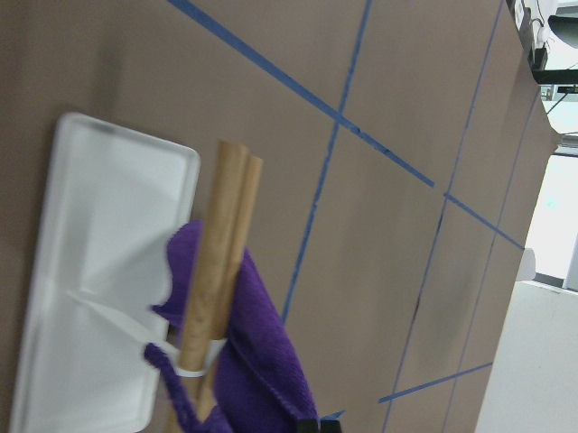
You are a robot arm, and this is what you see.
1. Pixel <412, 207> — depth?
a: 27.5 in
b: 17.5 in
a
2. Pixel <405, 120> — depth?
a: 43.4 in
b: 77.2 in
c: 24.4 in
c
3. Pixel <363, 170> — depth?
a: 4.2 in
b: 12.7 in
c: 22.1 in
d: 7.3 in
c
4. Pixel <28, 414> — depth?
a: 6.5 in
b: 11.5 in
b
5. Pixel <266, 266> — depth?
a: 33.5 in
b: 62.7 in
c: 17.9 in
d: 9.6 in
c
